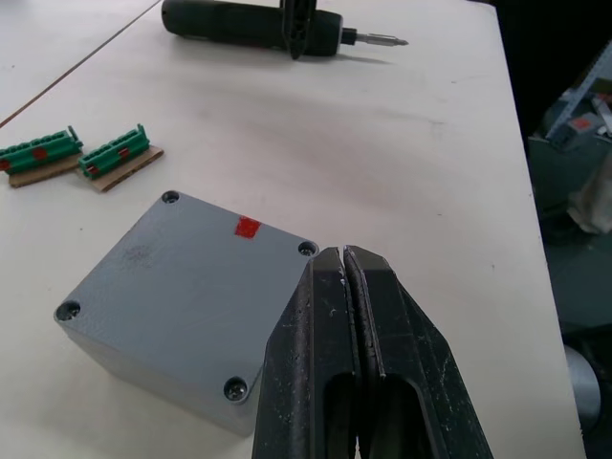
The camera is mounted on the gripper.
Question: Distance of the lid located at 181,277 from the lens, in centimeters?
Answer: Relative to the camera, the lid located at 181,277 sits at a depth of 14.5 cm.

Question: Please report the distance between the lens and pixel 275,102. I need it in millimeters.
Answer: The camera is separated from pixel 275,102 by 322 mm.

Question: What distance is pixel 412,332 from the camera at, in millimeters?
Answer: From where the picture was taken, pixel 412,332 is about 64 mm away.

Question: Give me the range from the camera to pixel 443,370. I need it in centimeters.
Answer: The distance from the camera to pixel 443,370 is 6.0 cm.

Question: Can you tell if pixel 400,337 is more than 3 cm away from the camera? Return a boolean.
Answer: True

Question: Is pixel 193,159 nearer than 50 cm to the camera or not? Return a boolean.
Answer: True

